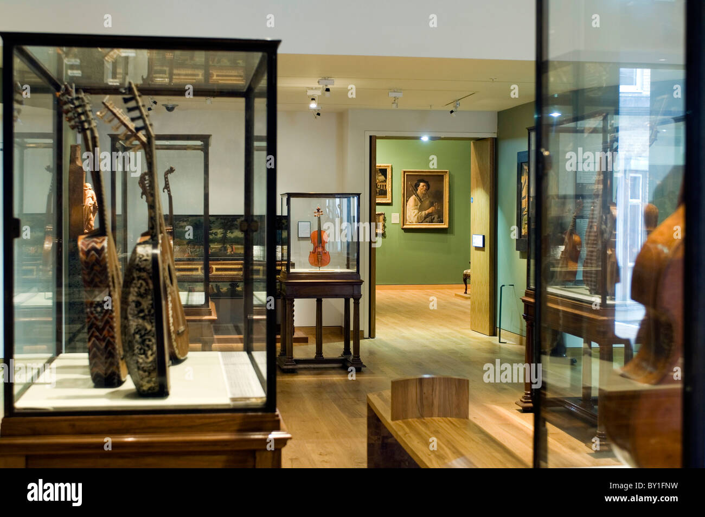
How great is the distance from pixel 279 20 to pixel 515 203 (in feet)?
14.4

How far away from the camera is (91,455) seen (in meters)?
2.08

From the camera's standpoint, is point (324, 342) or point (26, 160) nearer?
point (26, 160)

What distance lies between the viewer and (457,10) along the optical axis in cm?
573

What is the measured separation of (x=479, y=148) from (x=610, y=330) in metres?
8.46

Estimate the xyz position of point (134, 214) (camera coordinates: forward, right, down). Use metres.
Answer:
(2.16, -0.67, -0.14)

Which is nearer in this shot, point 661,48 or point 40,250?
point 661,48

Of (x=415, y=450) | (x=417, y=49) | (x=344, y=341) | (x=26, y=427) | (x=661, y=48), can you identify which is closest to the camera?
(x=661, y=48)

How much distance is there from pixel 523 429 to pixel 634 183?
4.05 meters

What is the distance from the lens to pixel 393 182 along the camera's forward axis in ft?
49.9

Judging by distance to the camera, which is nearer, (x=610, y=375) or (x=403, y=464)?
(x=610, y=375)

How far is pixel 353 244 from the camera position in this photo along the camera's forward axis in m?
7.14

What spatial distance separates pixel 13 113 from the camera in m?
2.10

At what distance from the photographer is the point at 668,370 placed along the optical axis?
1.12 meters

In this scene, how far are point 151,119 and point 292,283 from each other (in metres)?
4.80

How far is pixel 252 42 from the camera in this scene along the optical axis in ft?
6.93

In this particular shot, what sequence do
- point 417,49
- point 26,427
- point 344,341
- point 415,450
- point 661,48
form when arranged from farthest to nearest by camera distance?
point 344,341
point 417,49
point 415,450
point 26,427
point 661,48

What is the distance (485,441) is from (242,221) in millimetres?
1571

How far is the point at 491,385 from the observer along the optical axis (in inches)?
255

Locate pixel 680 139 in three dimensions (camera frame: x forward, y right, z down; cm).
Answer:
(112, 52, -19)

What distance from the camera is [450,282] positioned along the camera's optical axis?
50.5 ft

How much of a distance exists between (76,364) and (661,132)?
1749 millimetres

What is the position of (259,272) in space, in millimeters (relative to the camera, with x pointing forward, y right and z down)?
(2221, -293, 44)
